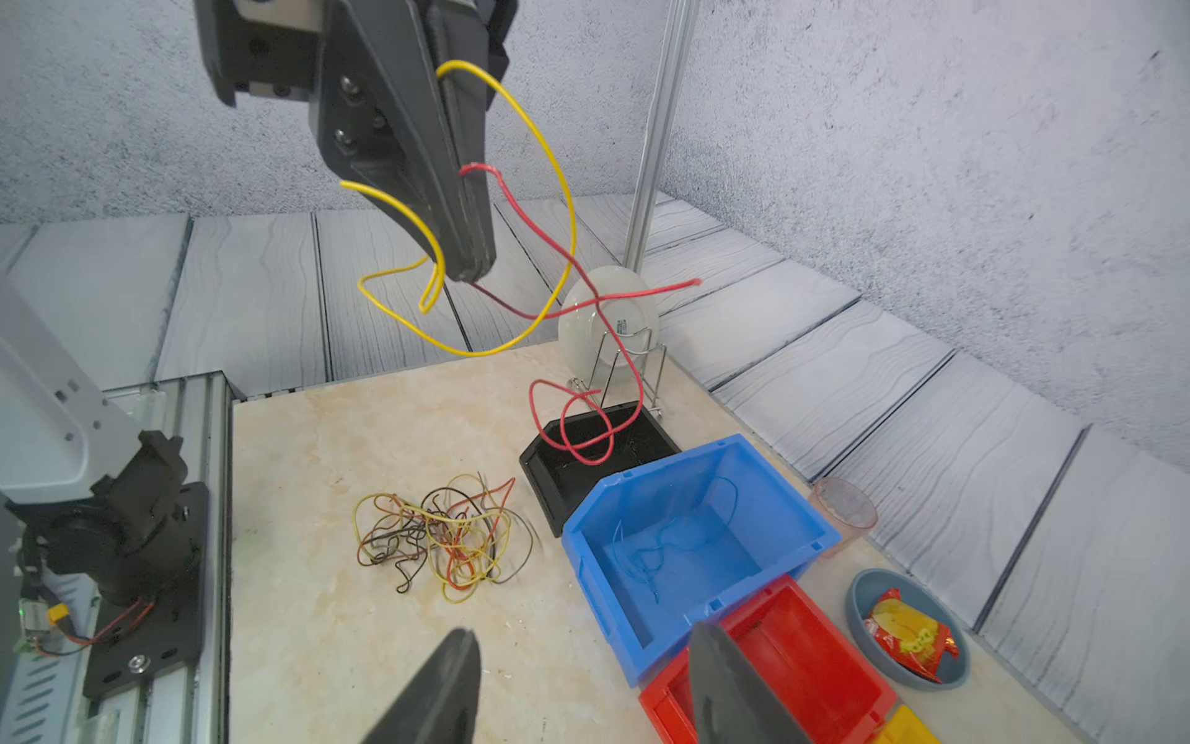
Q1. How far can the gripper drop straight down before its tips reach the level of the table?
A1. approx. 340mm

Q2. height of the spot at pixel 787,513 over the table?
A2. approx. 88mm

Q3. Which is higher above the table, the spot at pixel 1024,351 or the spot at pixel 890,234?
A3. the spot at pixel 890,234

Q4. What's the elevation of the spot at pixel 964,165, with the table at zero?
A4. approx. 390mm

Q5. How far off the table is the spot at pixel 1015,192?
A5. approx. 381mm

